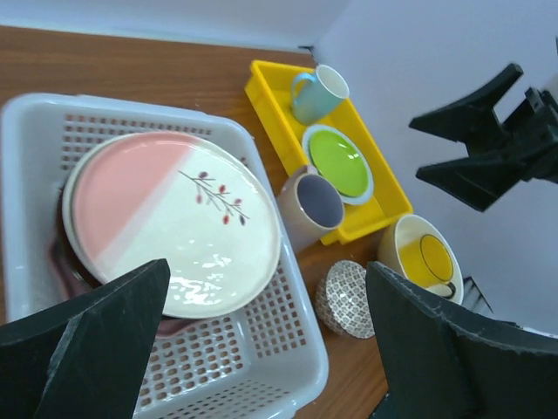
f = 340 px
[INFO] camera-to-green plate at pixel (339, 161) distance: 26.8 inches
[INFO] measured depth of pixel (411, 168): 33.6 inches
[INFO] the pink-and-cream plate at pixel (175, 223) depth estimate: 13.2 inches
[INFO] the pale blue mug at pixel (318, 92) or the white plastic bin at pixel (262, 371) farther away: the pale blue mug
